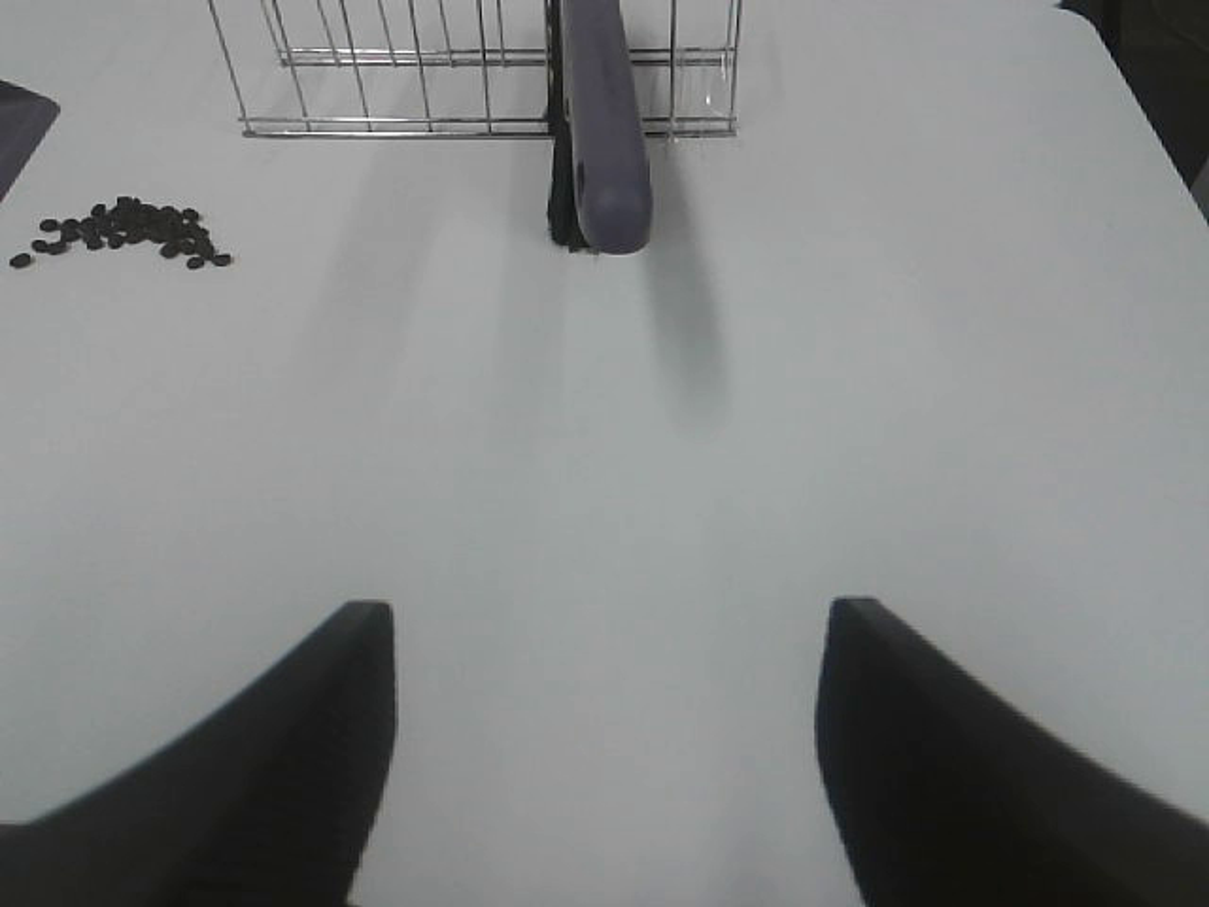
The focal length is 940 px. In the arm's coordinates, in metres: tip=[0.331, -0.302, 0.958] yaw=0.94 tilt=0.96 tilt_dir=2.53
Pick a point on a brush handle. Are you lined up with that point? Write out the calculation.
Brush handle: at (614, 203)
Where the gripper would land if lowered straight down: below the image
Error right in the image ≈ 0.005 m
Error up in the image ≈ 0.213 m
Image right, in the arm's axes = (cos(yaw), sin(yaw)) = (cos(0.94), sin(0.94)) = (0.590, 0.808)
Image up, in the arm's axes = (-sin(yaw), cos(yaw)) = (-0.808, 0.590)
Move = error right · image right + error up · image up = 0.005 · (0.590, 0.808) + 0.213 · (-0.808, 0.590) = (-0.169, 0.130) m
New position = tip + move = (0.331, -0.302) + (-0.169, 0.130) = (0.162, -0.172) m
Distance to move = √((-0.169)² + 0.130²) = 0.213 m
Lined up (within 0.02 m)? 0.213 ≥ 0.02, so no
